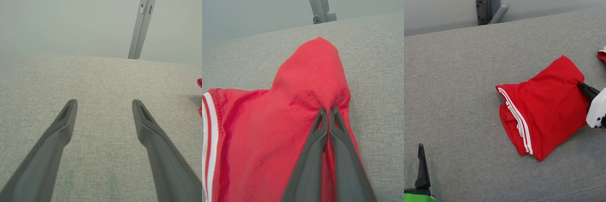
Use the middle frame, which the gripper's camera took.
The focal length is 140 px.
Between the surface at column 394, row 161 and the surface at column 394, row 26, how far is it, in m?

Close to 0.23 metres.

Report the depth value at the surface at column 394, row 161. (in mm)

Its depth is about 134 millimetres.

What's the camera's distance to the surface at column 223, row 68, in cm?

Maybe 33 centimetres.

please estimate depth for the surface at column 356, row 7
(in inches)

Estimated at 19 inches.

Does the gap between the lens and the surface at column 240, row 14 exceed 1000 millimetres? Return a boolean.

False

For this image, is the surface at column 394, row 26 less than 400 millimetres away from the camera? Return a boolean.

True

